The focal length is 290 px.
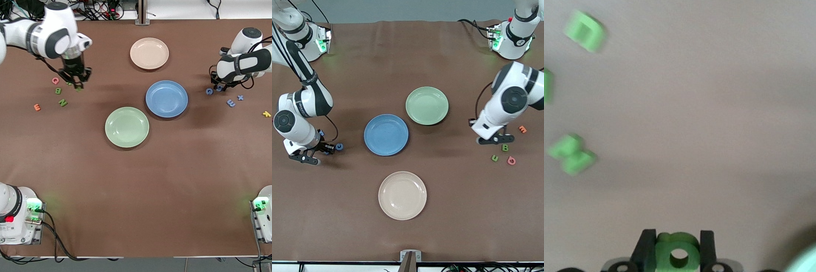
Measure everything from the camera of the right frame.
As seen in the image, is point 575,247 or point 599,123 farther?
point 575,247

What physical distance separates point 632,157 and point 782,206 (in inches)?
6.25

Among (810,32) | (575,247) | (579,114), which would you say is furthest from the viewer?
(575,247)

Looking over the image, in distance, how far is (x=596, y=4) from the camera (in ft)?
0.804

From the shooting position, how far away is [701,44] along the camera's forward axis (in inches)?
9.64

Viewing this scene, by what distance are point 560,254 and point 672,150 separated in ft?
0.618

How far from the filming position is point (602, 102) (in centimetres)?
27.0

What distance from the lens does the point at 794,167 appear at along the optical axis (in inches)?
10.59

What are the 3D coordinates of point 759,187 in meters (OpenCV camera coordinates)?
(0.079, 0.051, 0.279)

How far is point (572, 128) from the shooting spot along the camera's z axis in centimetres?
28.2

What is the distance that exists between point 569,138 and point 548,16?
10.7cm

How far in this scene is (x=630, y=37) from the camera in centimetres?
25.0

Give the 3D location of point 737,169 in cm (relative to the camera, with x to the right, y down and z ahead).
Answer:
(5.6, 3.3, 27.6)

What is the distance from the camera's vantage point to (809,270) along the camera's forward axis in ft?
0.974

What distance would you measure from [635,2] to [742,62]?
101 millimetres

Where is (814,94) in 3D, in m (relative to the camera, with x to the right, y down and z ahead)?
(0.119, -0.037, 0.247)

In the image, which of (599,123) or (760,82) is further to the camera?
(599,123)

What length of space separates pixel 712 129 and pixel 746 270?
0.560ft

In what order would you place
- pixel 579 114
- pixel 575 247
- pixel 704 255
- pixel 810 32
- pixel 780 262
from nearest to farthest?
pixel 704 255 → pixel 810 32 → pixel 579 114 → pixel 780 262 → pixel 575 247

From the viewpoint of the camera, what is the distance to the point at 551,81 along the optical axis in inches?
10.61

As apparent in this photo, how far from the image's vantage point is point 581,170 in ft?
0.967

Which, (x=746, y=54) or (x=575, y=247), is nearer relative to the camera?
(x=746, y=54)

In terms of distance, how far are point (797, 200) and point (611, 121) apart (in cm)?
19.9
